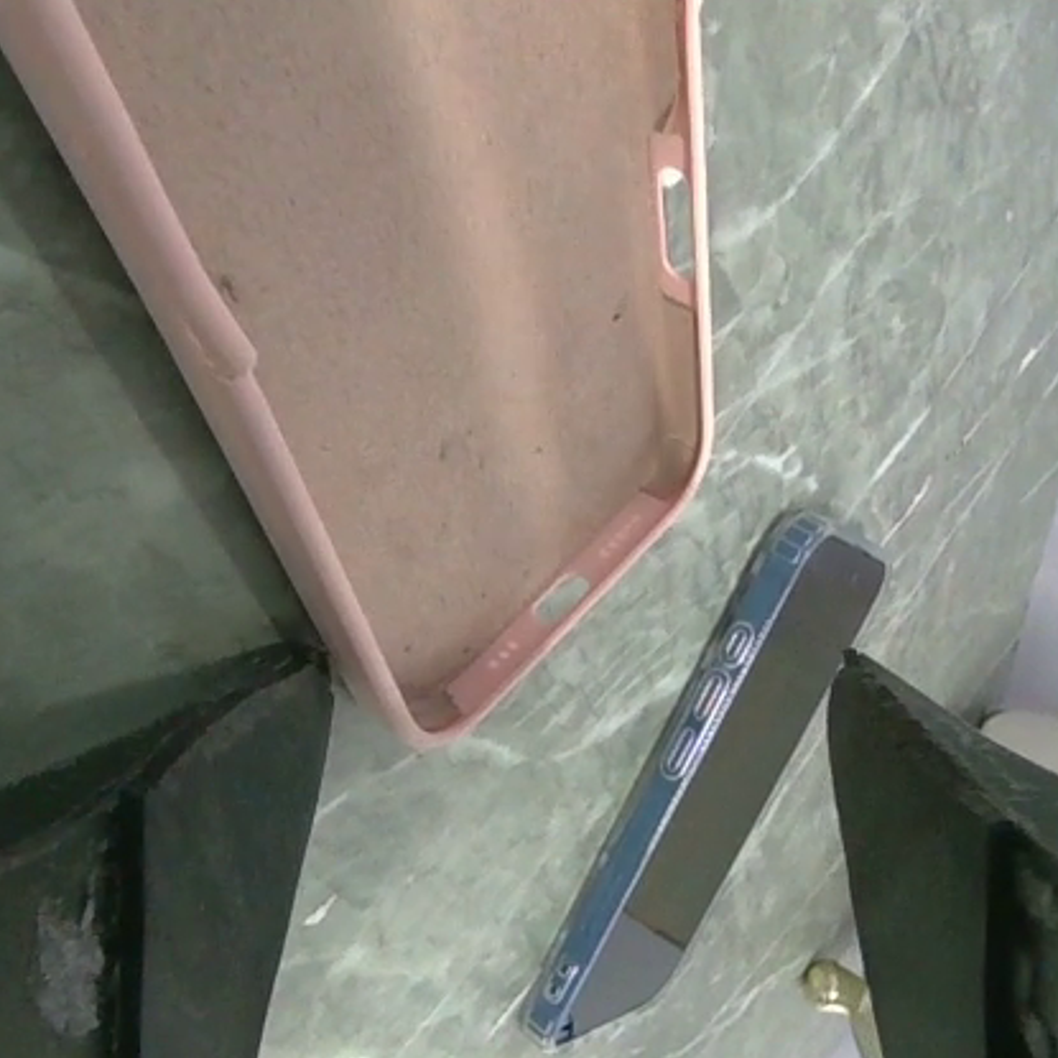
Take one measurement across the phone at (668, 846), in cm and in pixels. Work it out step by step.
Real size ≈ 14.8 cm
Opposite edges: (562, 1045), (839, 531)
Apparent size = √((839 - 562)² + (1045 - 531)²) = 584 px
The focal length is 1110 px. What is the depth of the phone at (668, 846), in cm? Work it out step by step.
Distance from the camera = focal length · real size / apparent size = 1110 · 14.8 / 584 = 28.1 cm
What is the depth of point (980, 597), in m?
0.499
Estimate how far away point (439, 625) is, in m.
0.164
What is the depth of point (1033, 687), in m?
0.661
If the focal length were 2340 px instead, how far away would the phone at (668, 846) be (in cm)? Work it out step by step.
Distance from the camera = focal length · real size / apparent size = 2340 · 14.8 / 584 = 59.3 cm
